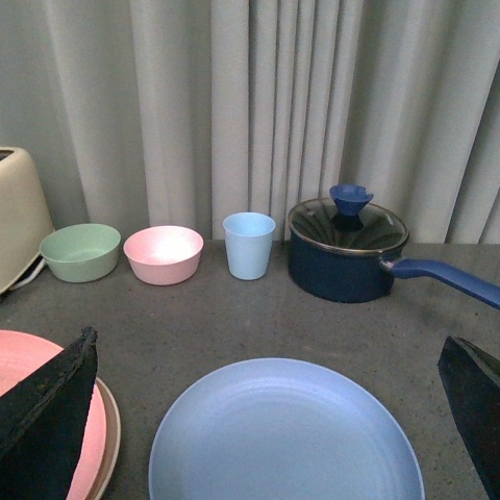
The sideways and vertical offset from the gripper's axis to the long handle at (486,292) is 0.26 m to the right and 0.18 m down.
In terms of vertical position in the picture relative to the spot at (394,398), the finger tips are further up.
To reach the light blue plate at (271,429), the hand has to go right.
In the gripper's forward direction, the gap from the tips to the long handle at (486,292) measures 0.29 m.
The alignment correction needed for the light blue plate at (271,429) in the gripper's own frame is 0.03 m to the right and 0.27 m down.
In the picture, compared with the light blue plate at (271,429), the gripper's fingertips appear higher.
